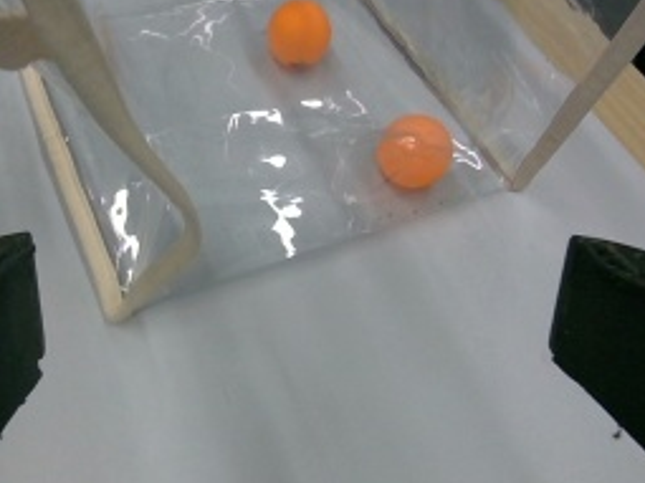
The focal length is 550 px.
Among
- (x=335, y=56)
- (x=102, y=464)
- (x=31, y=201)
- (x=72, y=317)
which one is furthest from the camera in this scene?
(x=335, y=56)

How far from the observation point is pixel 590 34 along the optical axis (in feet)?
0.805

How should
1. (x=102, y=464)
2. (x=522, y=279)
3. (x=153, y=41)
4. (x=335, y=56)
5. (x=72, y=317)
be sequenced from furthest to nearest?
(x=335, y=56)
(x=153, y=41)
(x=522, y=279)
(x=72, y=317)
(x=102, y=464)

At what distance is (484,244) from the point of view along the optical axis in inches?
12.49

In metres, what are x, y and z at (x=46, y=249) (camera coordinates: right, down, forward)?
(-0.136, 0.004, 0.256)

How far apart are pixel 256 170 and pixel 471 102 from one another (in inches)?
5.70

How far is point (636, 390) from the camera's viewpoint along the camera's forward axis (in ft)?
0.279

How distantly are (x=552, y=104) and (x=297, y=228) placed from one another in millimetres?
141

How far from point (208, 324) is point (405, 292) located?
10.2cm

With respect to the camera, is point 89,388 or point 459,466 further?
point 459,466

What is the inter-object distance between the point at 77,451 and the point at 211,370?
65mm

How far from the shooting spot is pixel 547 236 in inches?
12.98

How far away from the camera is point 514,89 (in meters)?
0.309

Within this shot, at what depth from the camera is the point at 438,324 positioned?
286mm

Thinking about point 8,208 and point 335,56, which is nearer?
point 8,208

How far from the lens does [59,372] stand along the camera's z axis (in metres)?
0.231

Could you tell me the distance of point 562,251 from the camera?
326 mm

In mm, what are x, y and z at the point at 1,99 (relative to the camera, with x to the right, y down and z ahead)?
(-184, -81, 290)

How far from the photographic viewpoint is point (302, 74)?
0.351 m

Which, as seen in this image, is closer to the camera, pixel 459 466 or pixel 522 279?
pixel 459 466

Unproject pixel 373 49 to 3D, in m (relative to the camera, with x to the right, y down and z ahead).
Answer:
(0.033, -0.131, 0.377)

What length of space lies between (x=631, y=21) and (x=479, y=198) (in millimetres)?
127

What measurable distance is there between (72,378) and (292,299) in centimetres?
10.8
